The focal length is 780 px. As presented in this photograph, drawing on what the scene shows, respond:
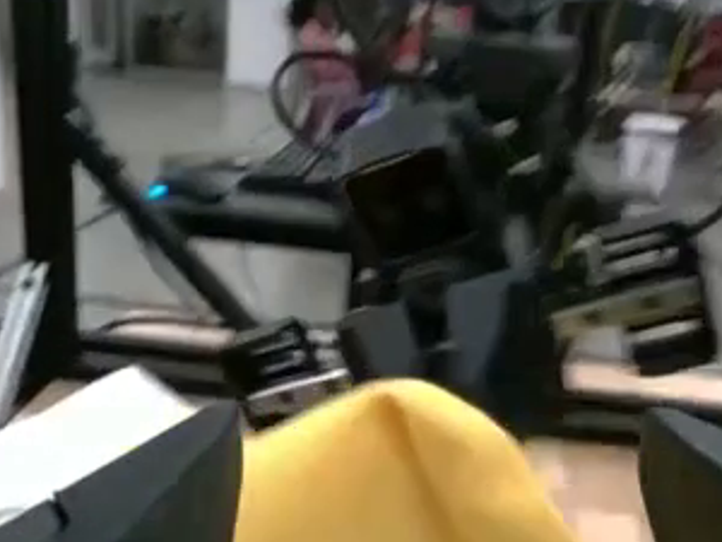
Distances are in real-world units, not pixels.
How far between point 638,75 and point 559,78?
5865 mm

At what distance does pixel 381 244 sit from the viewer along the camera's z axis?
0.307 meters

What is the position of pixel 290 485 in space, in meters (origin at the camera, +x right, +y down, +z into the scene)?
(-0.018, 0.055, 0.197)

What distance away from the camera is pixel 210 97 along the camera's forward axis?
17.900 ft

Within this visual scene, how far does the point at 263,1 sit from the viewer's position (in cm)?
548.0

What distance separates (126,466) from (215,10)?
575.7cm

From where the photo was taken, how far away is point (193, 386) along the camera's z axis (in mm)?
710

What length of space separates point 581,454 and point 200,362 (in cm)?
35.6

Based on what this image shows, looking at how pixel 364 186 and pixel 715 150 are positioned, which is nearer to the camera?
pixel 364 186

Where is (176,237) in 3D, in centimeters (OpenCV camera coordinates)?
(-16.1, -2.9, 68.9)

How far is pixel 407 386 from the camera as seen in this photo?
20.4cm

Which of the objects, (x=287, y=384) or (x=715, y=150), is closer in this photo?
(x=287, y=384)

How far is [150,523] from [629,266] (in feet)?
0.783

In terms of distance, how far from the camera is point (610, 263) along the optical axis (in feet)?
0.922

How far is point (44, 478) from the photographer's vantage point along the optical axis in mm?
496

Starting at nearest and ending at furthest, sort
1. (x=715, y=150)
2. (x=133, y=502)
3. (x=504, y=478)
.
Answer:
(x=133, y=502) < (x=504, y=478) < (x=715, y=150)

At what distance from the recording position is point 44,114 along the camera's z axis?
25.61 inches

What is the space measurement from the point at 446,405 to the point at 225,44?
565.7 centimetres

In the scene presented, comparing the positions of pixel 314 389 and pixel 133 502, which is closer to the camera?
pixel 133 502

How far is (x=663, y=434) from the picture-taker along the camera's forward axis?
97 mm

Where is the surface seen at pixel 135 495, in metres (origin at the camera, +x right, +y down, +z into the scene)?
(-0.022, 0.022, 0.076)

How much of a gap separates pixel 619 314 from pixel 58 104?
52.4 cm

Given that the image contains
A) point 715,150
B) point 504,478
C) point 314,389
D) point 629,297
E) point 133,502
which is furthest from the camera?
point 715,150
